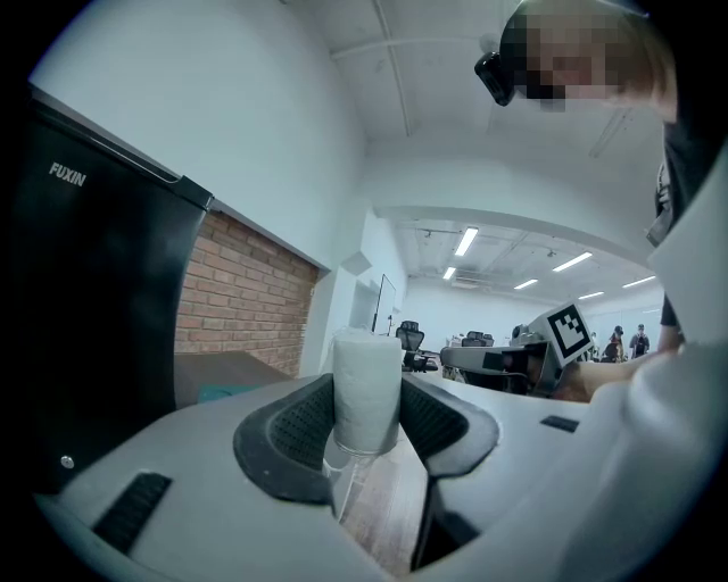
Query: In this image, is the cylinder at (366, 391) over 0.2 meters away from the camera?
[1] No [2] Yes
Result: [1] No
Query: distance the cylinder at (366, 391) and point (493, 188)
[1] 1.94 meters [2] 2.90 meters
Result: [1] 1.94 meters
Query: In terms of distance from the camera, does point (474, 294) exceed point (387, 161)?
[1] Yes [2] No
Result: [1] Yes
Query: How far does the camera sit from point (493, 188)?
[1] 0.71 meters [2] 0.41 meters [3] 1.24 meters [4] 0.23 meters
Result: [3] 1.24 meters
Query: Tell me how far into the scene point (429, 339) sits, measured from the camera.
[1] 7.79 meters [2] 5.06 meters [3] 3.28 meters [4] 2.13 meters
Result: [2] 5.06 meters
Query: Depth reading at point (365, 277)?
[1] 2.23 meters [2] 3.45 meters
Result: [1] 2.23 meters
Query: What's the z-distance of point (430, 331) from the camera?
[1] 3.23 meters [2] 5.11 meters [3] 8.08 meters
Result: [2] 5.11 meters
